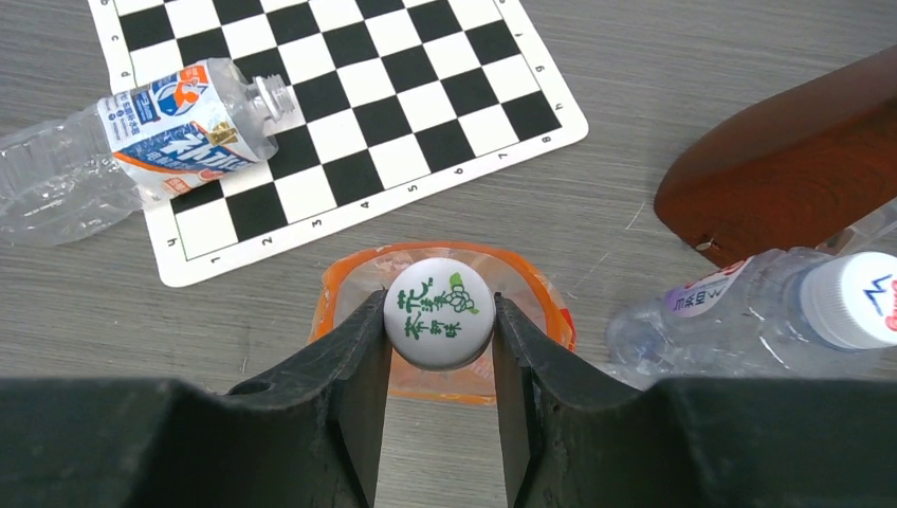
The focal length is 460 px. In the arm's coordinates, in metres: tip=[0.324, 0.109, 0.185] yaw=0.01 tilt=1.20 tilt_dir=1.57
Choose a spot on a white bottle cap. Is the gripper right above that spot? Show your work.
White bottle cap: pixel (440, 304)
Going straight down, the gripper lands at: (441, 307)
Error right in the picture ≈ 0.000 m
Error up in the picture ≈ -0.003 m
Picture right, in the arm's axes = (cos(yaw), sin(yaw)) = (cos(0.01), sin(0.01)) = (1.000, 0.010)
Picture up, in the arm's axes = (-sin(yaw), cos(yaw)) = (-0.010, 1.000)
Move = error right × picture right + error up × picture up = 0.000 × (1.000, 0.010) + (-0.003) × (-0.010, 1.000) = (0.000, -0.003) m
New position = tip + move = (0.324, 0.109) + (0.000, -0.003) = (0.324, 0.106) m
Distance to move = √(0.000² + (-0.003)²) = 0.003 m
Lined up (within 0.02 m)? 0.003 < 0.02, so yes
